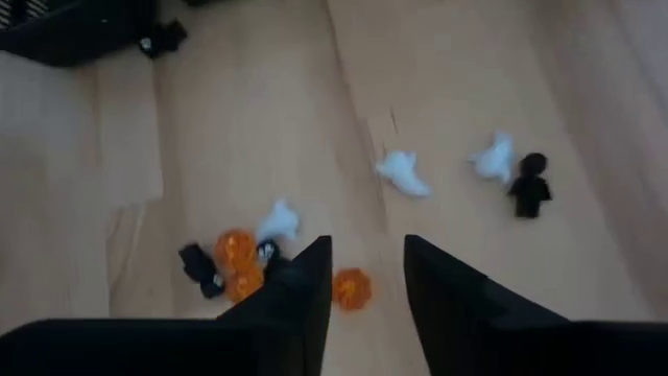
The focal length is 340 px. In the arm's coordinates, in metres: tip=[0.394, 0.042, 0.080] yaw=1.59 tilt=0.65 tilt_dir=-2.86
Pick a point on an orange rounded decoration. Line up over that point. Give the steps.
Orange rounded decoration: pixel (351, 285)
Spot straight below the gripper: (384, 262)
Offset right in the image ≈ -0.018 m
Offset up in the image ≈ -0.013 m
Image right, in the arm's axes = (cos(yaw), sin(yaw)) = (cos(1.59), sin(1.59)) = (-0.019, 1.000)
Image up, in the arm's axes = (-sin(yaw), cos(yaw)) = (-1.000, -0.019)
Move = offset right · image right + offset up · image up = -0.018 · (-0.019, 1.000) + (-0.013) · (-1.000, -0.019) = (0.013, -0.018) m
Target = tip + move = (0.394, 0.042) + (0.013, -0.018) = (0.407, 0.024) m
Length of the move = √(0.013² + (-0.018)²) = 0.022 m
Lined up before moving (within 0.02 m)? 0.022 ≥ 0.02, so no
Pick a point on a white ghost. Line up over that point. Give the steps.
White ghost: pixel (395, 168)
Spot straight below the gripper: (384, 262)
Offset right in the image ≈ 0.008 m
Offset up in the image ≈ 0.052 m
Image right, in the arm's axes = (cos(yaw), sin(yaw)) = (cos(1.59), sin(1.59)) = (-0.019, 1.000)
Image up, in the arm's axes = (-sin(yaw), cos(yaw)) = (-1.000, -0.019)
Move = offset right · image right + offset up · image up = 0.008 · (-0.019, 1.000) + 0.052 · (-1.000, -0.019) = (-0.052, 0.007) m
Target = tip + move = (0.394, 0.042) + (-0.052, 0.007) = (0.342, 0.049) m
Length of the move = √((-0.052)² + 0.007²) = 0.052 m
Lined up before moving (within 0.02 m)? 0.052 ≥ 0.02, so no
